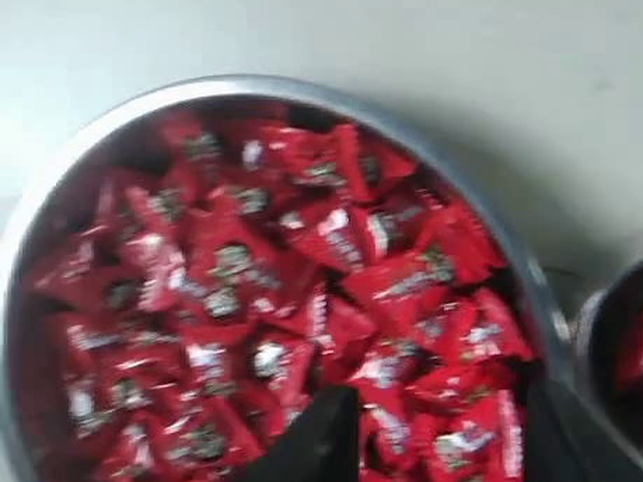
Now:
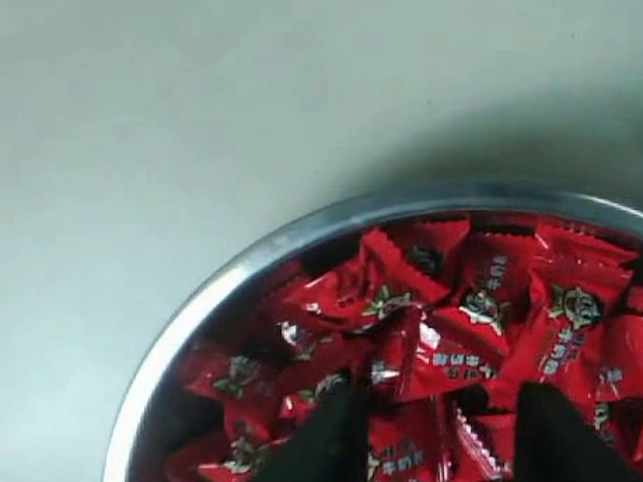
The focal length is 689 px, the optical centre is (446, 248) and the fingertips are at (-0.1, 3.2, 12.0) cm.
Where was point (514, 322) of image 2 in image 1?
[396, 250]
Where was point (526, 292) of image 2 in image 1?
[416, 235]
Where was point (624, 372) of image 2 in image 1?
[440, 333]
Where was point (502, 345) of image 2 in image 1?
[376, 255]
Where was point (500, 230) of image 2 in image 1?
[432, 193]
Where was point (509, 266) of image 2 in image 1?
[419, 215]
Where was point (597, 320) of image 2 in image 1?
[444, 283]
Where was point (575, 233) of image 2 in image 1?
[473, 223]
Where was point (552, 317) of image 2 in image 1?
[418, 259]
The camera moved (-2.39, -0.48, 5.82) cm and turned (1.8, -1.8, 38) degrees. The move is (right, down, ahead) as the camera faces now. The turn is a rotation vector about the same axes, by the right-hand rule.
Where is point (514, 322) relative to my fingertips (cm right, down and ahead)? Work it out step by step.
Same point in image 1: (396, 250)
Lens distortion: small
Without the rotation = (396, 250) rotated by (-1.8, 1.8, -38) degrees = (435, 294)
Parallax in x = 435 − 514 = -79 px
Pixels from centre = 435 − 446 = -11 px
Depth = (focal length × move right − pixels from centre × move ahead) ÷ parallax = (689 × (-2.39) − (-11) × 5.82) ÷ (-79) = (-1646.71 − (-64.02)) ÷ (-79) = -1582.69 ÷ (-79) = 20.0 cm
Right of the camera = (x − centre x) × depth ÷ focal length = (514 − 446) × 20.0 ÷ 689 = 2.0 cm
Down from the camera = (y − centre y) × depth ÷ focal length = (322 − 248) × 20.0 ÷ 689 = 2.1 cm
From the fingertips = (right, down, depth) − fingertips = (2.0, 2.1, 20.0) − (-0.1, 3.2, 12.0) = (2.1, -1.1, 8.0) cm
Between the fingers? no
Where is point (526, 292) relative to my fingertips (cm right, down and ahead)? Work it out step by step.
Same point in image 1: (416, 235)
Lens distortion: small
Without the rotation = (416, 235) rotated by (-1.8, 1.8, -38) degrees = (441, 269)
Parallax in x = 441 − 526 = -85 px
Pixels from centre = 441 − 446 = -5 px
Depth = (focal length × move right − pixels from centre × move ahead) ÷ parallax = (689 × (-2.39) − (-5) × 5.82) ÷ (-85) = (-1646.71 − (-29.1)) ÷ (-85) = -1617.61 ÷ (-85) = 19.0 cm
Right of the camera = (x − centre x) × depth ÷ focal length = (526 − 446) × 19.0 ÷ 689 = 2.2 cm
Down from the camera = (y − centre y) × depth ÷ focal length = (292 − 248) × 19.0 ÷ 689 = 1.2 cm
From the fingertips = (right, down, depth) − fingertips = (2.2, 1.2, 19.0) − (-0.1, 3.2, 12.0) = (2.3, -2.0, 7.0) cm
Between the fingers? no
